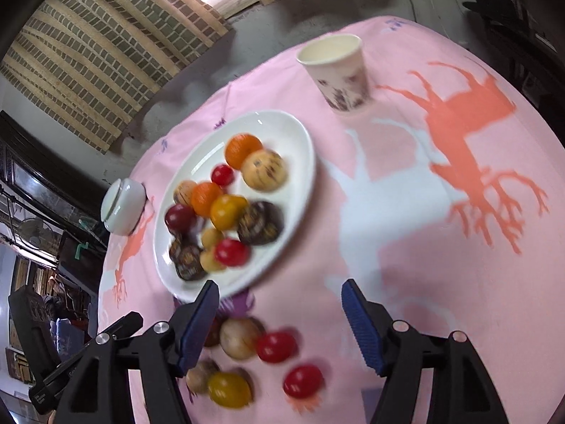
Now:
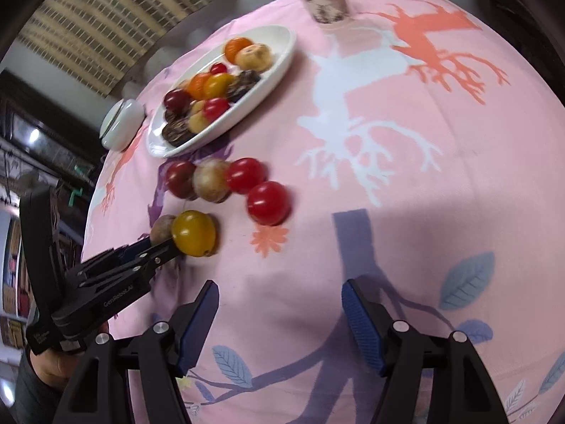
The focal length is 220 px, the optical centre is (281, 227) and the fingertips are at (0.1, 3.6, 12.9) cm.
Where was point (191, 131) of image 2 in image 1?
[204, 270]
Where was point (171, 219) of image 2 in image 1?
[204, 378]
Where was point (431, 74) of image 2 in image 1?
[474, 218]
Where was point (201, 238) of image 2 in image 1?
[238, 399]
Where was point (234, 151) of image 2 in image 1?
[257, 305]
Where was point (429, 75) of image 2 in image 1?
[471, 220]
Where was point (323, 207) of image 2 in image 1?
[353, 383]
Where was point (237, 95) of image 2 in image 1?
[252, 238]
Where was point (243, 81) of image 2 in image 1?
[258, 219]
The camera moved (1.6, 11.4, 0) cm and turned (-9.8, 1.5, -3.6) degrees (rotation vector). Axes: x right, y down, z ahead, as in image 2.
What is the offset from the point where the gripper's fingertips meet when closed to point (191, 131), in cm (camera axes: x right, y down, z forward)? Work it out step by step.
In image 1: (204, 270)
Lens distortion: too large to triangulate
Depth ≈ 22.6 cm
Right of the camera ≈ -10.7 cm
Down from the camera ≈ -11.4 cm
Offset = (right, down, depth) − fingertips = (-10.7, -11.4, 22.6) − (0.1, 3.6, 12.9) = (-10.8, -15.0, 9.7) cm
Is that point where the fingertips would close? no
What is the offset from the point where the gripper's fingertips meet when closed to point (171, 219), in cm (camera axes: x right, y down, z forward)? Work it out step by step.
In image 1: (204, 378)
Lens distortion: too large to triangulate
Depth ≈ 19.1 cm
Right of the camera ≈ -10.5 cm
Down from the camera ≈ -0.8 cm
Offset = (right, down, depth) − fingertips = (-10.5, -0.8, 19.1) − (0.1, 3.6, 12.9) = (-10.6, -4.4, 6.2) cm
Is that point where the fingertips would close? no
